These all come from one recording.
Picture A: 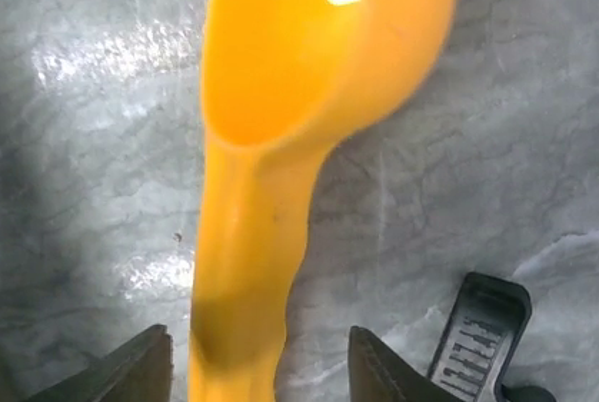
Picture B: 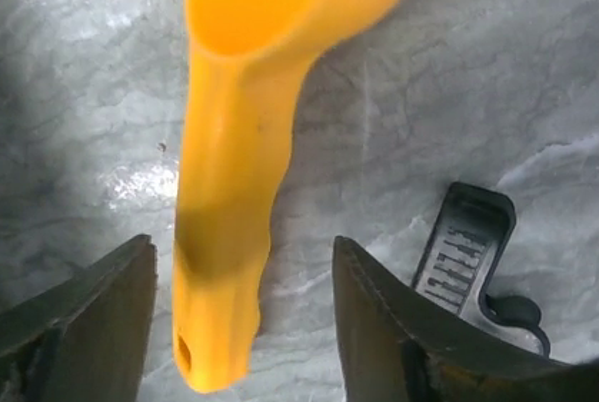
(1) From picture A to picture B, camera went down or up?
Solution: down
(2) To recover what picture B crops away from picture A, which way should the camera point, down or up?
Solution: up
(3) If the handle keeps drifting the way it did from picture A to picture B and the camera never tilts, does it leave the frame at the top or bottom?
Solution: top
